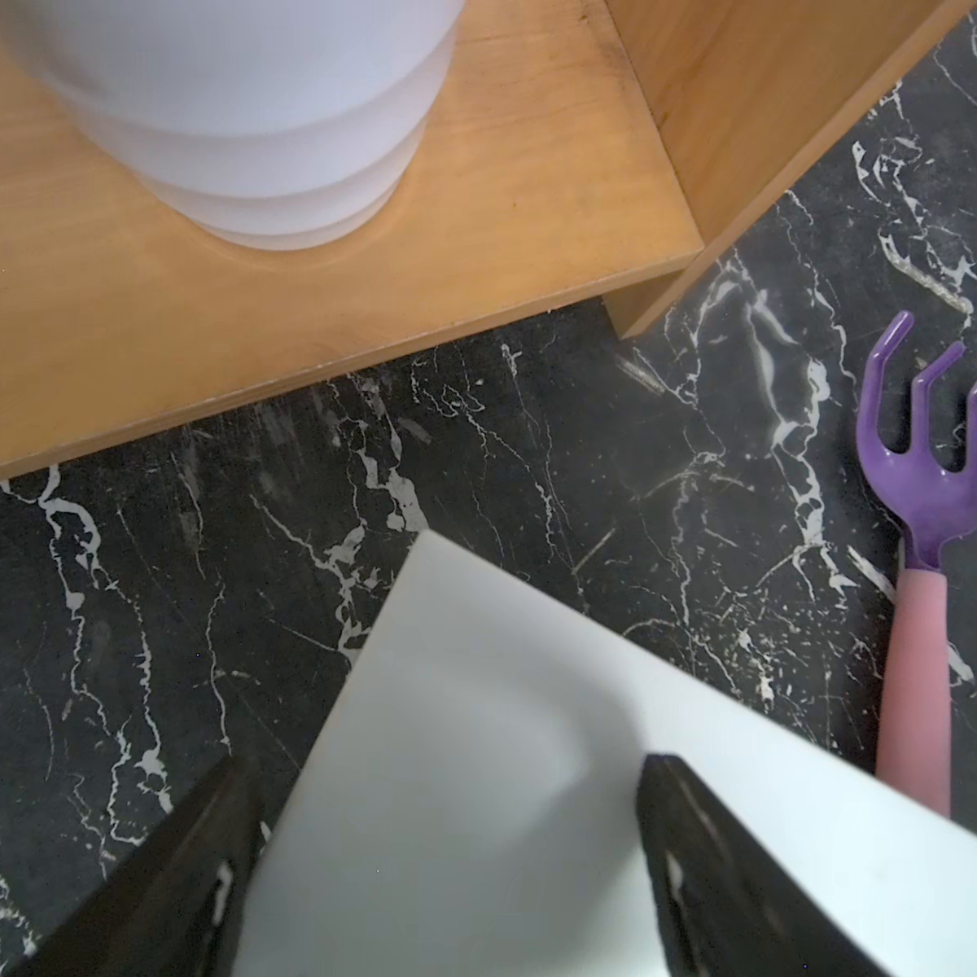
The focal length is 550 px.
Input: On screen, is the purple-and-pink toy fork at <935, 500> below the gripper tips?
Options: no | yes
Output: no
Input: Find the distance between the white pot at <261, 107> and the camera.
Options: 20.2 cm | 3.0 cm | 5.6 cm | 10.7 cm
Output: 10.7 cm
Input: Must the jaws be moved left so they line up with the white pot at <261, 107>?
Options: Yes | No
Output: Yes
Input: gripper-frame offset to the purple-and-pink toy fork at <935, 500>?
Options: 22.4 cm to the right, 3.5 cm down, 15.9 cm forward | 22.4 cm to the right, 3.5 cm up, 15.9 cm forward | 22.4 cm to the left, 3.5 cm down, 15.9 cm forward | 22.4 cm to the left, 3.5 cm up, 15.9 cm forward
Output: 22.4 cm to the right, 3.5 cm down, 15.9 cm forward
